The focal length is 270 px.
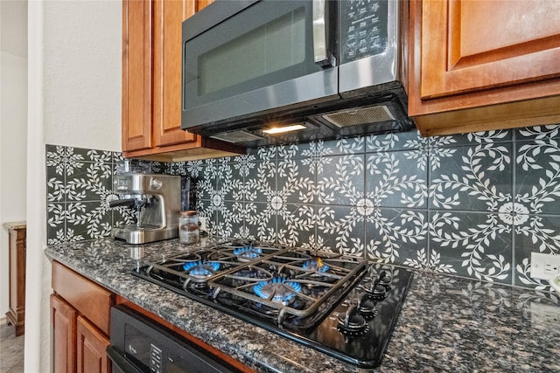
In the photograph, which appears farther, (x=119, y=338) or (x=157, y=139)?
(x=157, y=139)

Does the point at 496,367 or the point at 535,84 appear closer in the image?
the point at 496,367

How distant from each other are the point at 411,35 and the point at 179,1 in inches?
36.3

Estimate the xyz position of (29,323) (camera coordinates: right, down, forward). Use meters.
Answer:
(-1.13, 0.62, 1.20)

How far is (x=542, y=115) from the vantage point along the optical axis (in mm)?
623

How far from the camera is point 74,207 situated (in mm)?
1268

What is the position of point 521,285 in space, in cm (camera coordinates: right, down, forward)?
(64, 26, 71)

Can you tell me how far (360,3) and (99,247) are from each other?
1306 millimetres

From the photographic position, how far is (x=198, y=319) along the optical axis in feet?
1.77

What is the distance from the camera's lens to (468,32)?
51 cm

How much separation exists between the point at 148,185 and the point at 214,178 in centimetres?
31

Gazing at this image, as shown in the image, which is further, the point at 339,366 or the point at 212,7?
the point at 212,7

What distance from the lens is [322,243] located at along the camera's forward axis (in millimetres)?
1041

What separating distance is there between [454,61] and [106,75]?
1544 mm

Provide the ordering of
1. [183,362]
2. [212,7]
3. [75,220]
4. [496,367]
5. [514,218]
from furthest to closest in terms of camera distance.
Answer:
[75,220], [212,7], [514,218], [183,362], [496,367]

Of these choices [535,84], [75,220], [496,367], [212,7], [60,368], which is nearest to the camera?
[496,367]

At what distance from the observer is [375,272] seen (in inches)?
32.2

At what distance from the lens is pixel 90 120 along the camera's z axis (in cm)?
133

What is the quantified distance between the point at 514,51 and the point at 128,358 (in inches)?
43.3

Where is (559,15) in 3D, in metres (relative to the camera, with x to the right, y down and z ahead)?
(0.46, -0.28, 0.44)

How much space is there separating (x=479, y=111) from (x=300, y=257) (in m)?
0.66

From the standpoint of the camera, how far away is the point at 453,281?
0.76 metres

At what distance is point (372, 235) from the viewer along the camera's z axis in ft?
3.05
